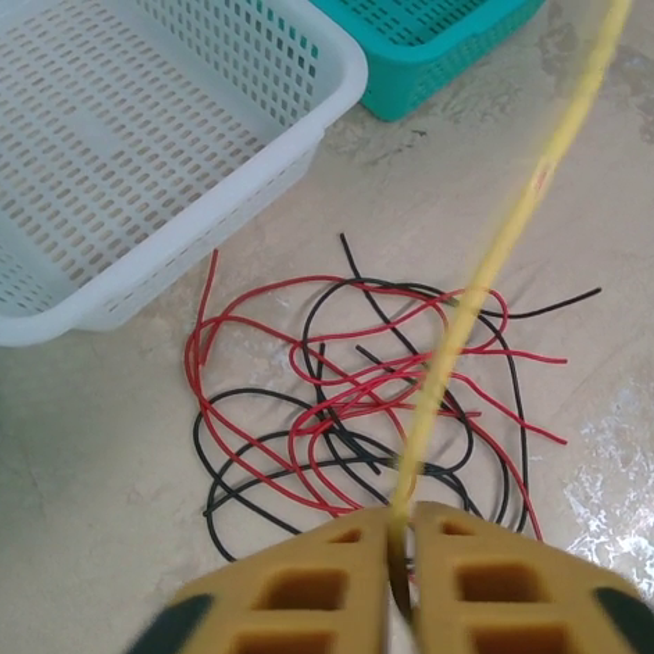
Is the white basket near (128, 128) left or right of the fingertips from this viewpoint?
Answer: Left.
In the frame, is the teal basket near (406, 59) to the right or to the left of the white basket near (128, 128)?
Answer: Right.
